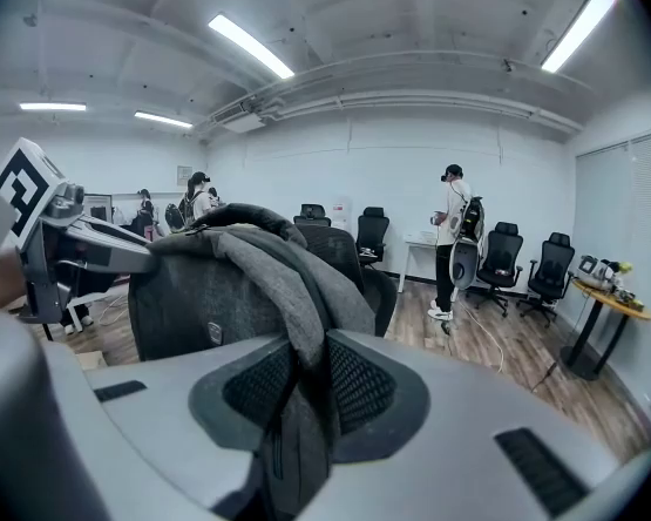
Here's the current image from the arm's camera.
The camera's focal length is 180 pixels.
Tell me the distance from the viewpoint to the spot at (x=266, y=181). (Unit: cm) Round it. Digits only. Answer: 351
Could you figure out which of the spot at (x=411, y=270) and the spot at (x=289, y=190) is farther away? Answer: spot at (x=289, y=190)
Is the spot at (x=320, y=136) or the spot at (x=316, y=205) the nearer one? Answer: spot at (x=316, y=205)
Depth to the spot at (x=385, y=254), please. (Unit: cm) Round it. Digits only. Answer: 287
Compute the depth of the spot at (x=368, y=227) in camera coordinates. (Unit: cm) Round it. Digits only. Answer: 275
